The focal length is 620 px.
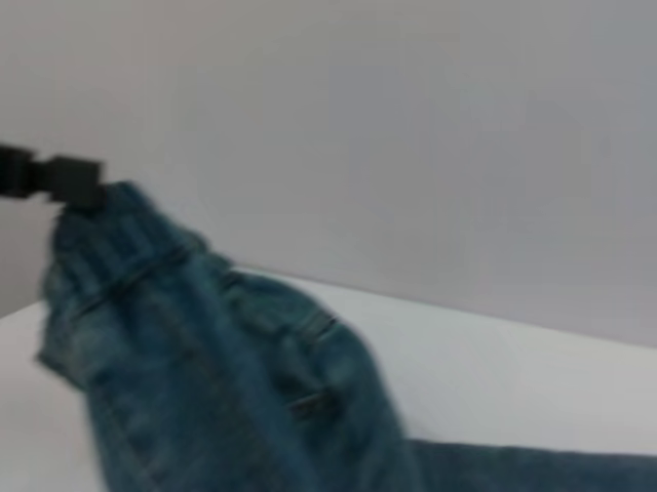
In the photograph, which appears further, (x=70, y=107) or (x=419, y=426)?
(x=70, y=107)

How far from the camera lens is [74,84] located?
0.620 meters

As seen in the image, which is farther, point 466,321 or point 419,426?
point 466,321

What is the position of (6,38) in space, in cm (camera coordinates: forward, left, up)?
(64.6, 33.9, 21.6)

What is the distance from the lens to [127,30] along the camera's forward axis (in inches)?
20.69

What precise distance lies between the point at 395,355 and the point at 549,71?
21.0 centimetres

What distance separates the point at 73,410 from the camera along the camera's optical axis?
1.496ft

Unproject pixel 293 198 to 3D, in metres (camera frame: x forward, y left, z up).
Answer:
(0.526, 0.036, 0.042)

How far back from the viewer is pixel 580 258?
1.279 ft

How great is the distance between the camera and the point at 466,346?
0.431m

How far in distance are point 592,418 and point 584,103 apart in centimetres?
17.2

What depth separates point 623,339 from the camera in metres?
0.401

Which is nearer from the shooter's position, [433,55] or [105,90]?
[433,55]

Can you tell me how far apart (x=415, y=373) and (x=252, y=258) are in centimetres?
24.6

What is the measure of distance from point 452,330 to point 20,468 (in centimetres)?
30.4

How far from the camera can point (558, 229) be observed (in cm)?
38.9

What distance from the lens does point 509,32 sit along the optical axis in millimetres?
345
